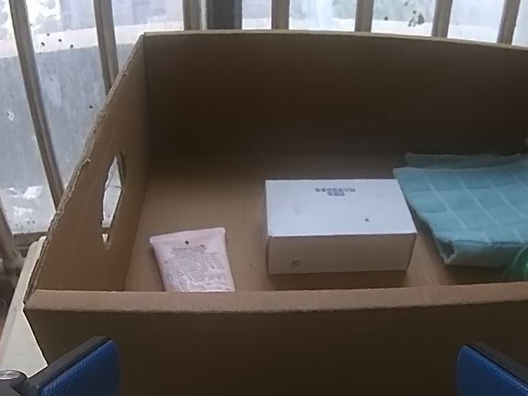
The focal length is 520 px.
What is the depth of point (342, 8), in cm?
74.5
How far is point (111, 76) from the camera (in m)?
0.697
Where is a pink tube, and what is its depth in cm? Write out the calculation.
Pixel: (193, 258)
Edges: (158, 269), (228, 258)
Size in the image = sqrt((228 - 158)^2 + (269 - 258)^2) = 71 px
Physical size: about 5.2 cm
Distance from the camera = focal length * physical size / size in the image = 520 * 5.2 / 71 = 38.1 cm
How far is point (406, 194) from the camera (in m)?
0.449
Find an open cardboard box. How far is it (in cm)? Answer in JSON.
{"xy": [288, 349], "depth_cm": 21.6}
